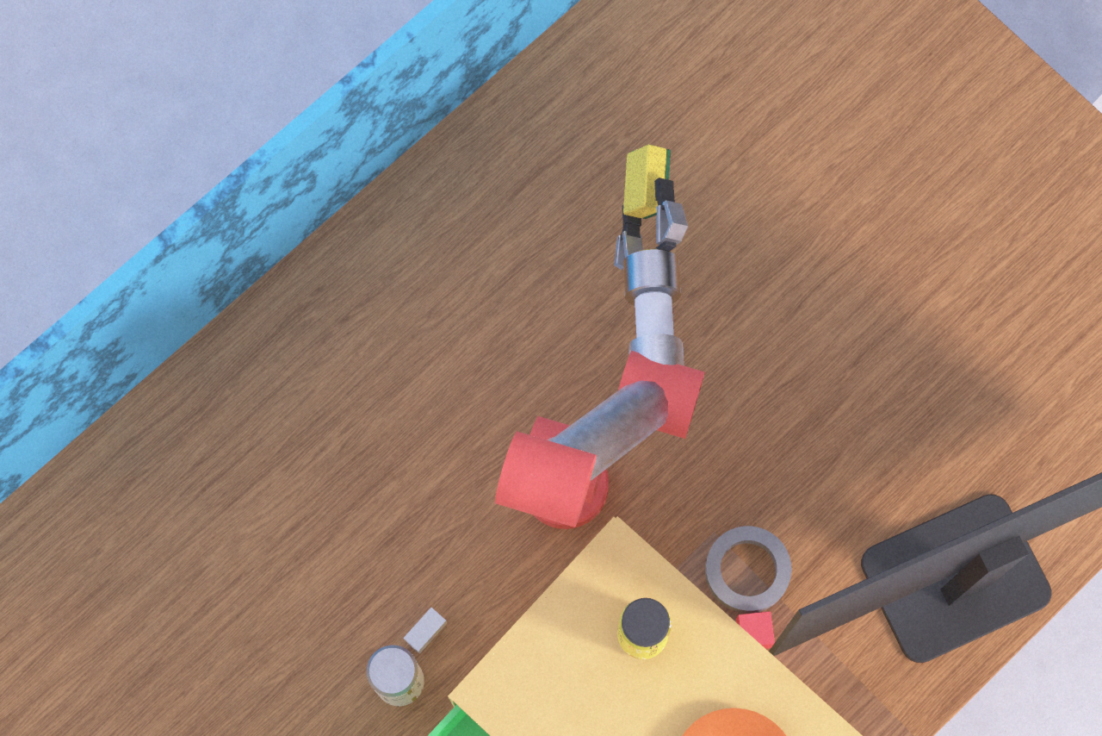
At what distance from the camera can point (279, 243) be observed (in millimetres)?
2819

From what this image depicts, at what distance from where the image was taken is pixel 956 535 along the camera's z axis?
274.9cm

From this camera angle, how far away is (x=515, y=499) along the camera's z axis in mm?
2370

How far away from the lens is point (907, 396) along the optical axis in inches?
110.68

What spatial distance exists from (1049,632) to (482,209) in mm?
1260

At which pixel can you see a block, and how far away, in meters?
(425, 630), 2.705 meters

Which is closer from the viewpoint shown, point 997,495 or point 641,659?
point 641,659

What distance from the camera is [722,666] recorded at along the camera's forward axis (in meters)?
2.472

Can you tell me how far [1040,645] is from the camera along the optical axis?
11.164 ft

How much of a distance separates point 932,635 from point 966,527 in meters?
0.155

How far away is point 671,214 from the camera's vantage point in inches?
103.12

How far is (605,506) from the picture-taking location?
277.5cm

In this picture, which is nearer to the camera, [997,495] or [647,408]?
[647,408]

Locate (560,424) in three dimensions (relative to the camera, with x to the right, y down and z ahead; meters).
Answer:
(0.012, 0.072, 2.608)

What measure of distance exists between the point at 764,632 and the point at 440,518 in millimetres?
466

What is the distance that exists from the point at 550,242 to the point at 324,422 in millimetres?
408

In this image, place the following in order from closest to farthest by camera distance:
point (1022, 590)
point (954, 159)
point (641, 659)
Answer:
point (641, 659) < point (1022, 590) < point (954, 159)

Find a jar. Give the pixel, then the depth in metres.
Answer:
(644, 628), 2.372 metres

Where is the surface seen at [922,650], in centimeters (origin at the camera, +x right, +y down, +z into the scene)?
(49.6, 37.6, 270.9)
